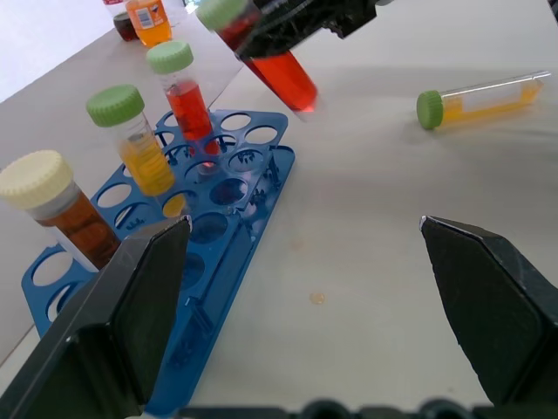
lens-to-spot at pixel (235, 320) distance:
23.1 cm
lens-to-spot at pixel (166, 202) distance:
26.2 cm
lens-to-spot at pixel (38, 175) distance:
17.6 cm
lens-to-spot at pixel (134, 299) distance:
6.5 cm
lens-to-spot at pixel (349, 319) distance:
21.5 cm
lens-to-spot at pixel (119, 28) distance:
66.6 cm
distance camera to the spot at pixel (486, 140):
30.3 cm
